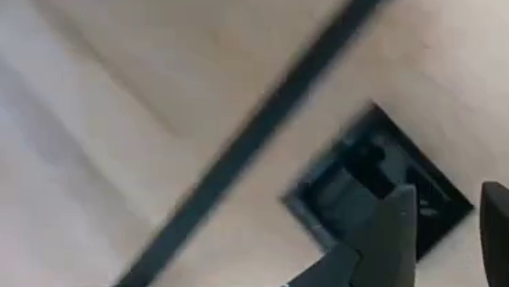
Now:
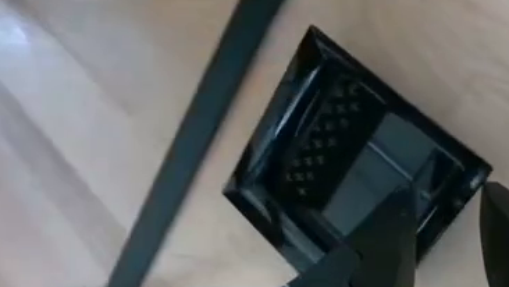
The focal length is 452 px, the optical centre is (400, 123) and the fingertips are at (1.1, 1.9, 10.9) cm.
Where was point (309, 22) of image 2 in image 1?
[366, 97]
